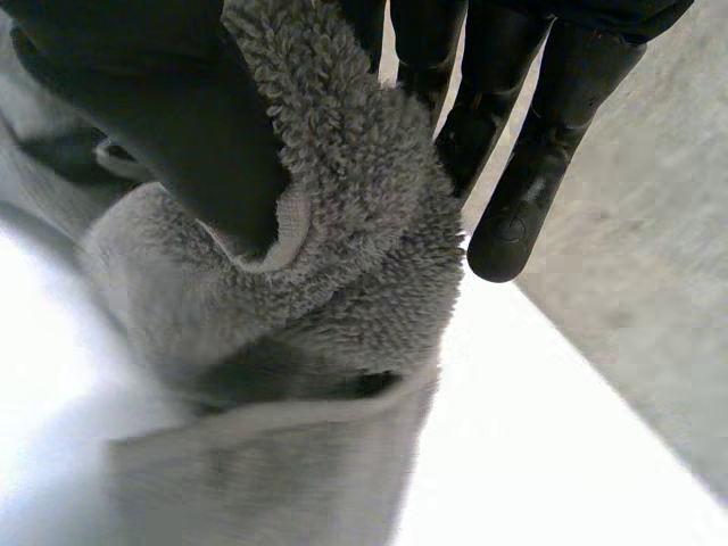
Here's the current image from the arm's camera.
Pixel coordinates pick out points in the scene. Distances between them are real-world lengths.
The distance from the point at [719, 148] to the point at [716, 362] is 26 centimetres.
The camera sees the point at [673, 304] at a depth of 56 centimetres.
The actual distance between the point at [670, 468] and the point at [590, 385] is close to 12 centimetres.
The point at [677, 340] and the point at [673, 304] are 5 centimetres apart.
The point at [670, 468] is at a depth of 53 centimetres.
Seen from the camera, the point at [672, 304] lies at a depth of 56 centimetres.
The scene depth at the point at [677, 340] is 56 centimetres.
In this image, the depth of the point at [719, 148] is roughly 52 centimetres.
